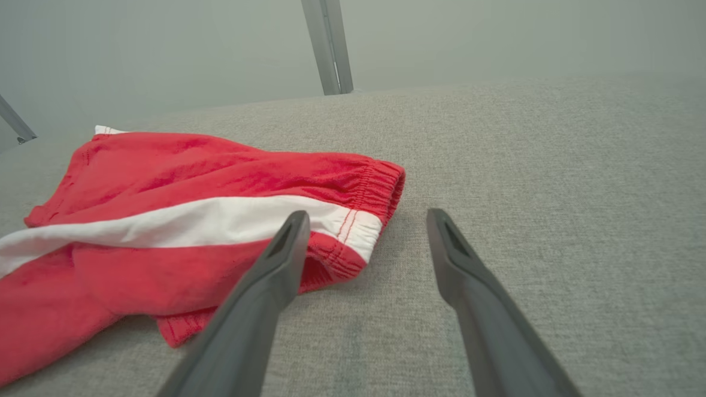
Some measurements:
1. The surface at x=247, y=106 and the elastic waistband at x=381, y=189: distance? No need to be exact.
31 cm.
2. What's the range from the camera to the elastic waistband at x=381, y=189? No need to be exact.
15 cm.
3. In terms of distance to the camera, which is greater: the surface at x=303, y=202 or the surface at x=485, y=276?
The surface at x=303, y=202.
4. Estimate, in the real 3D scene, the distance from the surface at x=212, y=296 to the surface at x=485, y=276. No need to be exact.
11 cm.
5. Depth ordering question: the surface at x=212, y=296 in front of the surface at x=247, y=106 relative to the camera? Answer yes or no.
Yes.
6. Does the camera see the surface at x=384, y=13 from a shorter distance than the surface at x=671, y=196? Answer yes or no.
No.
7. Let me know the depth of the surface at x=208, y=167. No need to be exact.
20 cm.
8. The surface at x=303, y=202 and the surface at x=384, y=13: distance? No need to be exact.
57 cm.
